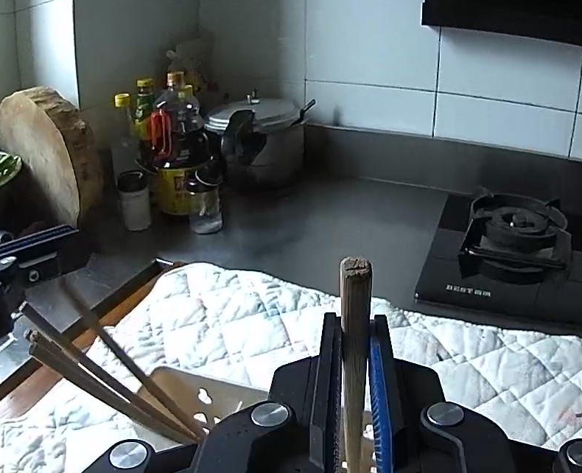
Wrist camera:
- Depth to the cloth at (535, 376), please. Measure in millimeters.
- 449 mm
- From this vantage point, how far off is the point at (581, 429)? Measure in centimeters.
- 37.1 cm
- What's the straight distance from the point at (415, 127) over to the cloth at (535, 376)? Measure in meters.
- 0.696 m
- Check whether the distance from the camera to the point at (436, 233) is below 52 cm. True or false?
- false
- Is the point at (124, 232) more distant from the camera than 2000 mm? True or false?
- false
